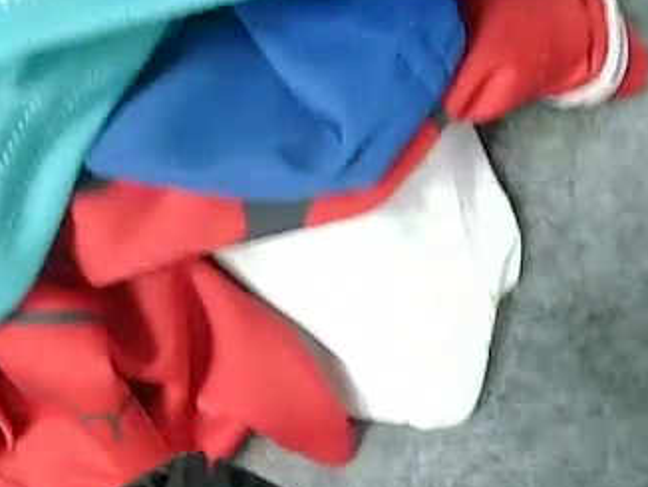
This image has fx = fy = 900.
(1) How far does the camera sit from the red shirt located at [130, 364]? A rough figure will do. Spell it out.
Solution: twenty-one centimetres
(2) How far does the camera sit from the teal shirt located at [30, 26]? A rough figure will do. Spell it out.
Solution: sixteen centimetres
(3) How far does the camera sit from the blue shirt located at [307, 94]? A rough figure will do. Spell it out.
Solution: nineteen centimetres
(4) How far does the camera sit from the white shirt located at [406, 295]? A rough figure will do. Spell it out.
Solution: twenty-four centimetres
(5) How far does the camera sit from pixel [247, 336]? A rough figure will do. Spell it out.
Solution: twenty-three centimetres
